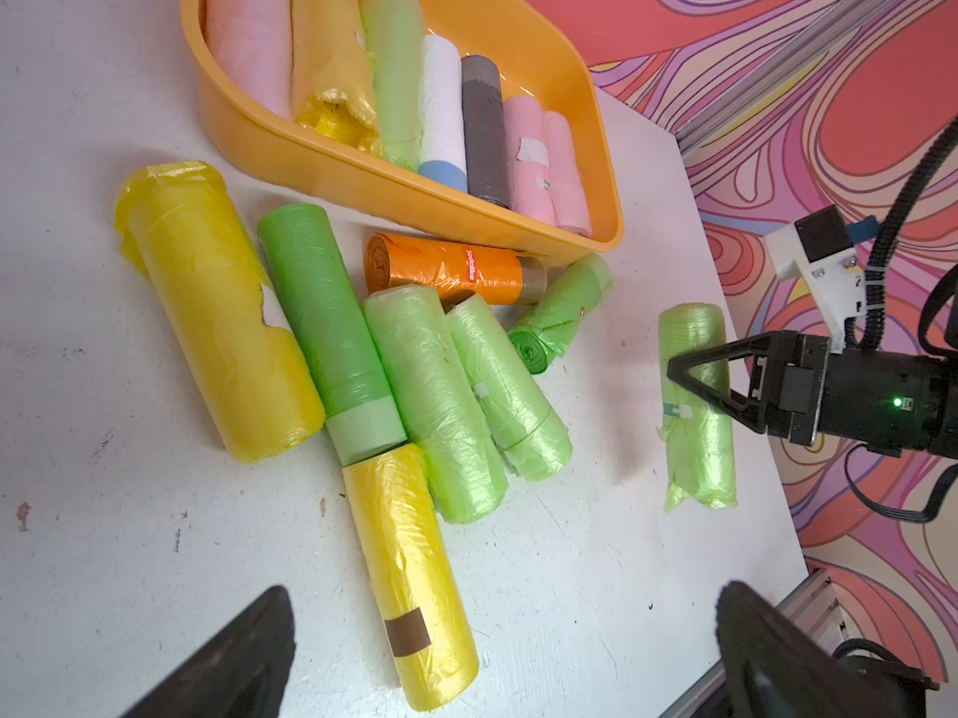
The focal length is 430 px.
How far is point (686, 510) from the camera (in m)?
0.47
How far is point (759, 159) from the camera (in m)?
0.72
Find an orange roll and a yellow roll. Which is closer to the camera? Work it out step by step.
Orange roll: pixel (462, 270), depth: about 31.6 cm
Yellow roll: pixel (189, 249), depth: about 20.7 cm
Depths: 20.7 < 31.6
Answer: yellow roll
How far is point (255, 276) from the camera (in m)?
0.22
